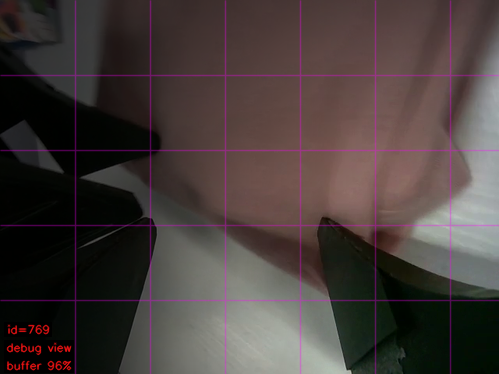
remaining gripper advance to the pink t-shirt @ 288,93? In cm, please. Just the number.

5.1

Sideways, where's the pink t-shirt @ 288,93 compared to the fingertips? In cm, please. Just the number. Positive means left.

-2.5

